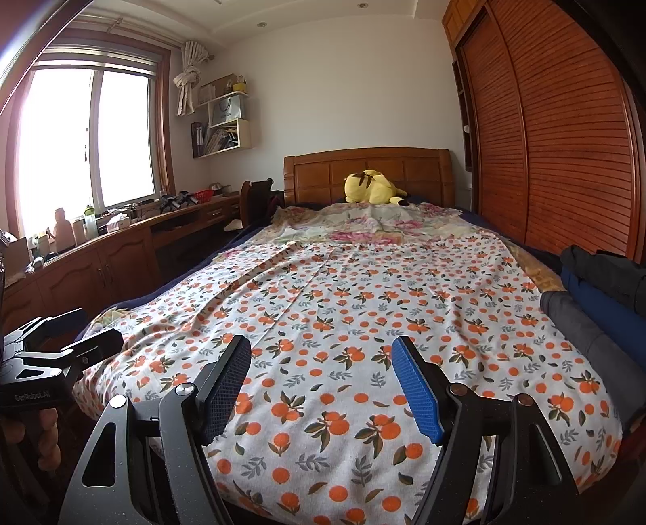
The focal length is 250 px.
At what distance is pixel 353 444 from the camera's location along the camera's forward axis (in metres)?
0.235

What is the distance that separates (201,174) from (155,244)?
128.0 cm

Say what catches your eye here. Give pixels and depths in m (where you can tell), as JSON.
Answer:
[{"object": "yellow plush toy", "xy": [373, 187], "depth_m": 1.795}, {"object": "wall shelf", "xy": [244, 135], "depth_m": 2.076}, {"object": "window", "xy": [84, 141]}]

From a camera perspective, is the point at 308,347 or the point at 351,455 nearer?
the point at 351,455

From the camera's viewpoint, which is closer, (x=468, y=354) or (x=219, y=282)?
(x=468, y=354)

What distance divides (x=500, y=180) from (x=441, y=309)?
1155mm

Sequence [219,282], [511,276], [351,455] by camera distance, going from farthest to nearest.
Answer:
[219,282], [511,276], [351,455]

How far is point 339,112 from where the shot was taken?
192.4 cm

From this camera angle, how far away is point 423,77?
5.260ft

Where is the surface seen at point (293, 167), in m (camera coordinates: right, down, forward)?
(-0.298, -0.976, 2.136)

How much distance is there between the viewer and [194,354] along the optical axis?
40.5cm

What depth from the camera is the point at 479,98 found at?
1.125 m

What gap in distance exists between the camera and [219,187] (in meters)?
2.310

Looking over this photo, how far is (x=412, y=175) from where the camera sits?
193.9cm

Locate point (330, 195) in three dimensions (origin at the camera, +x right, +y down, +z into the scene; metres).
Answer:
(0.029, -0.703, 2.132)

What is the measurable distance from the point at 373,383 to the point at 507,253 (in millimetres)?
677

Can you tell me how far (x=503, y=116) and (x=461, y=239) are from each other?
80.2 cm

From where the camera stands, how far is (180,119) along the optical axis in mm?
1880
